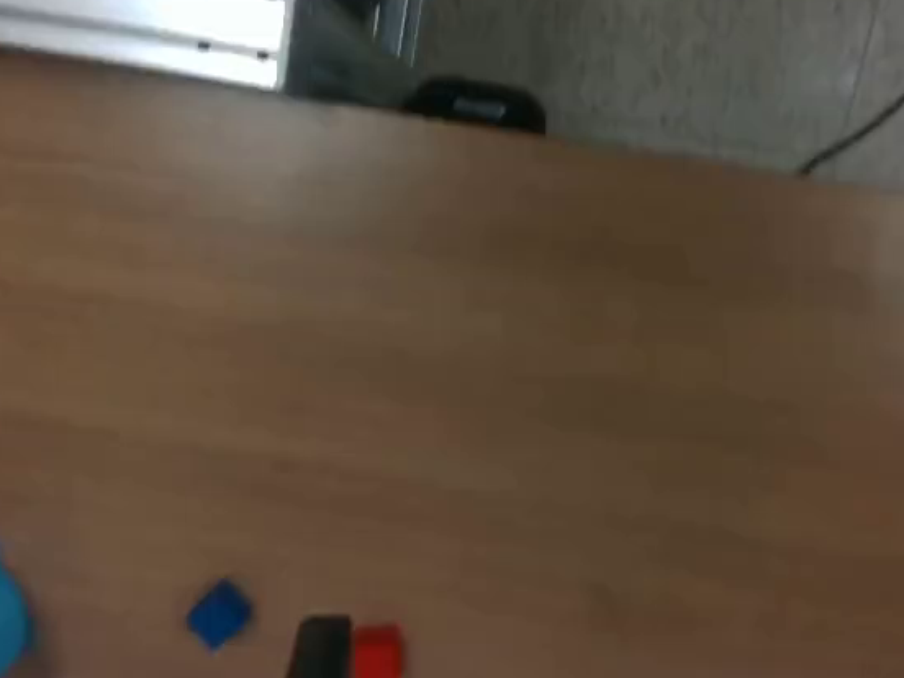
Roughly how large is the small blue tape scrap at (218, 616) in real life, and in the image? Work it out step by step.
True span ≈ 3.5 cm
Endpoints: (198, 637), (242, 593)
Apparent span = sqrt((242 - 198)^2 + (637 - 593)^2) = 62 px
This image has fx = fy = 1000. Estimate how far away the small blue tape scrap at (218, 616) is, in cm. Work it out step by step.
Distance = focal length * true span / apparent span = 1000 * 3.5 / 62 = 56.5 cm
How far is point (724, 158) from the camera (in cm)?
127.3
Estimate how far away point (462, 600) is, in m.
0.590
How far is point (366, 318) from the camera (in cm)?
56.9
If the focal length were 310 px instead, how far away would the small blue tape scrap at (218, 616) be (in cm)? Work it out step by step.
Distance = focal length * true span / apparent span = 310 * 3.5 / 62 = 17.5 cm
